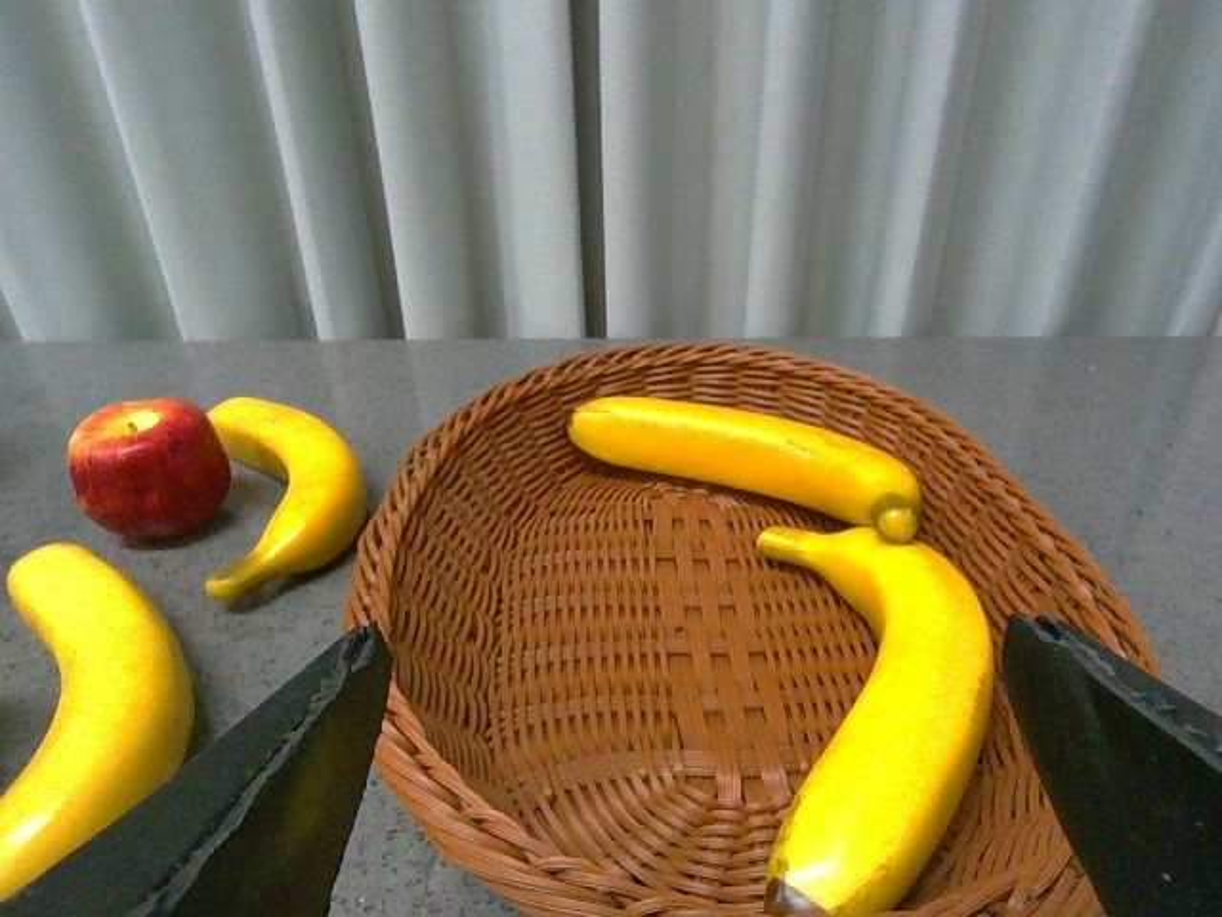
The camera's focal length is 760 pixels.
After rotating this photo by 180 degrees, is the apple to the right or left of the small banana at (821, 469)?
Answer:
right
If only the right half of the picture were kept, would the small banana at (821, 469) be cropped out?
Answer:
no
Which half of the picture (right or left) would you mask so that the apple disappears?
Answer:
left
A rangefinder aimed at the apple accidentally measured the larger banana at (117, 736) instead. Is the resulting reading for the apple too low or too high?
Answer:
too low
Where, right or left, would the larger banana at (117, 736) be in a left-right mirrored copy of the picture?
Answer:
right
